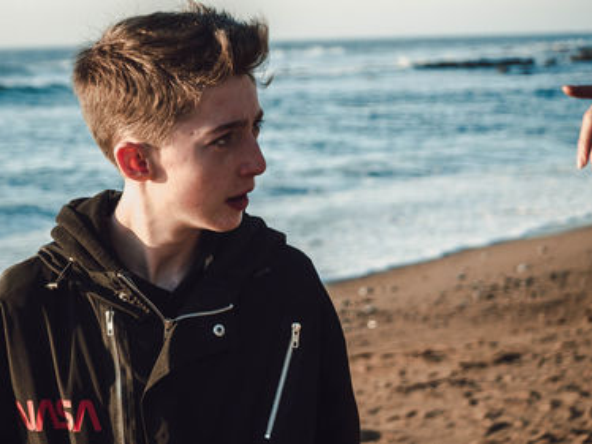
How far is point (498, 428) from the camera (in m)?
4.047
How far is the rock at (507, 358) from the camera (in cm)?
506.2
